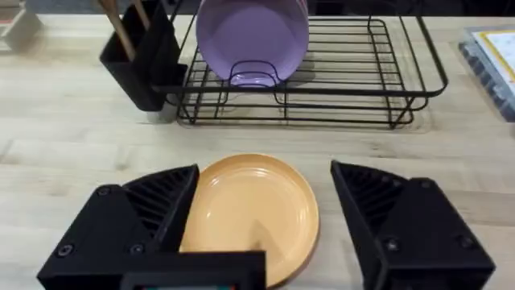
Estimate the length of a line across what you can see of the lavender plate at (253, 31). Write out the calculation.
Actual span ≈ 17.3 cm
Opposite edges: (198, 43), (307, 43)
Span in pixels = 307 − 198 = 109 px
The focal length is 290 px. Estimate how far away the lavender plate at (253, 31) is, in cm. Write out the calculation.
Distance = focal length × actual span ÷ span in pixels = 290 × 17.3 ÷ 109 = 46.0 cm
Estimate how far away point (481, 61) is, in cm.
49.5
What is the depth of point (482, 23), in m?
0.595
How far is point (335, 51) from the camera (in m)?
0.567
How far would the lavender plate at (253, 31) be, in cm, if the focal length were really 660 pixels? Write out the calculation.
Distance = focal length × actual span ÷ span in pixels = 660 × 17.3 ÷ 109 = 104.8 cm
